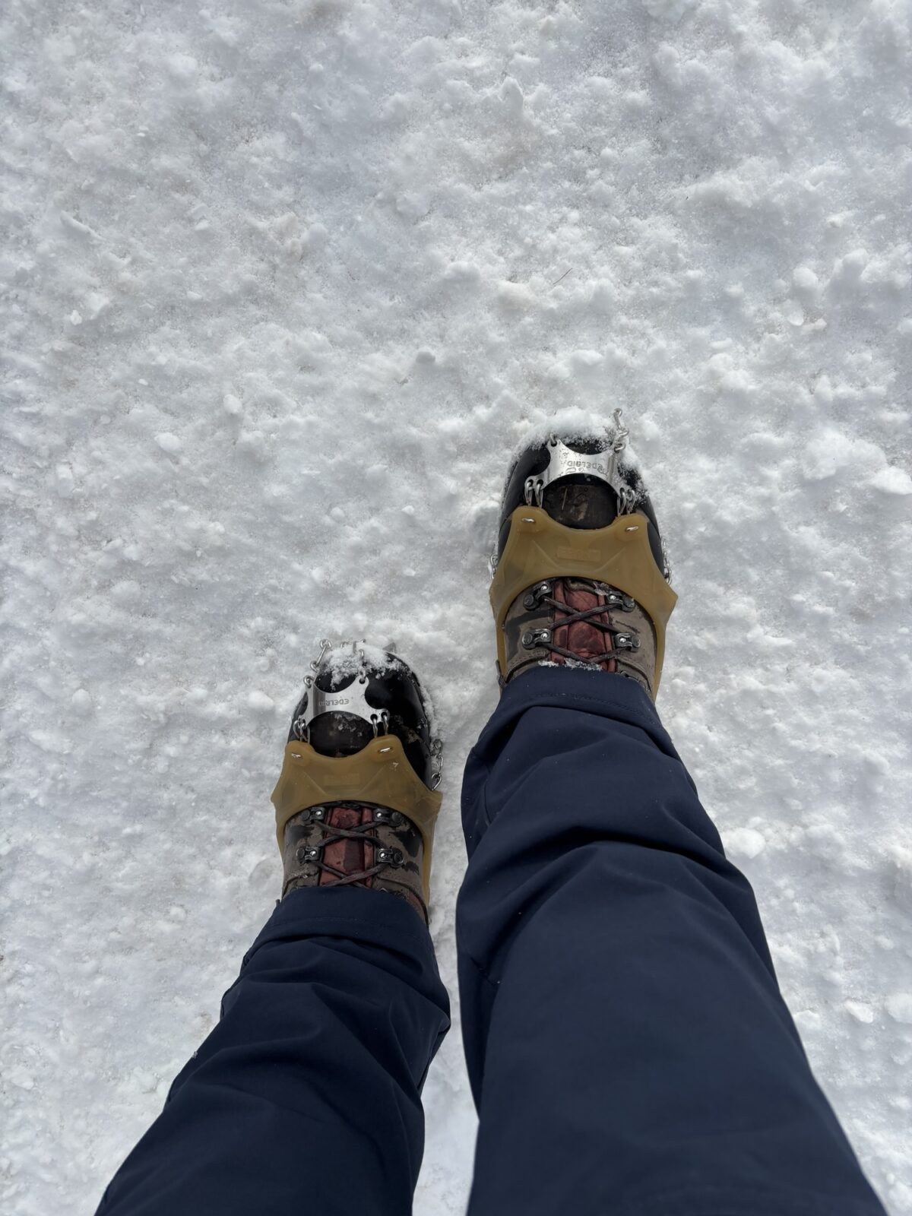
Where along the depth axis is the boot tongue located at (581,629), counting from the camera (mm)? Roughly is fine.

About 618 mm

Is the spot at (9,409) out past 300 mm from the camera? (yes/no)

Yes

Tell me the distance from the viewpoint to the leather hiking boot located at (579,563). Measure in mm. Roughly is fine.

About 627 mm

Taking 1000 mm as the threshold, is the spot at (299,780) beyond it from the camera? (yes/no)

No

Which of these is closer to the viewer: the spot at (550,1041) or the spot at (370,752)?

The spot at (550,1041)

Find the real distance, not the image one, between the boot tongue located at (581,629) and the leather hiking boot located at (579,563). Measure in mm. Roughly is fine.

About 45 mm

